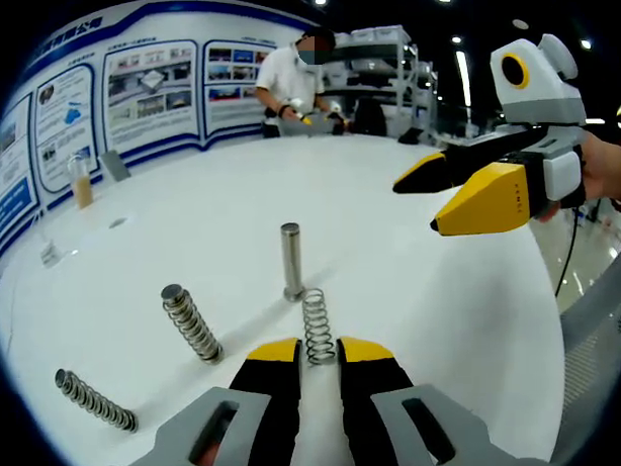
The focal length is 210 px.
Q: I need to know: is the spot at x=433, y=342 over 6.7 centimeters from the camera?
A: yep
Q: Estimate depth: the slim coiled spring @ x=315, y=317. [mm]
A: 138 millimeters
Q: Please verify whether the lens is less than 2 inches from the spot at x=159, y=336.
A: nope
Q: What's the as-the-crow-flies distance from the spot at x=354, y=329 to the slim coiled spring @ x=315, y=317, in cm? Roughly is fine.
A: 3 centimeters
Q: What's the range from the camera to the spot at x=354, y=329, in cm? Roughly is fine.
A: 13 centimeters
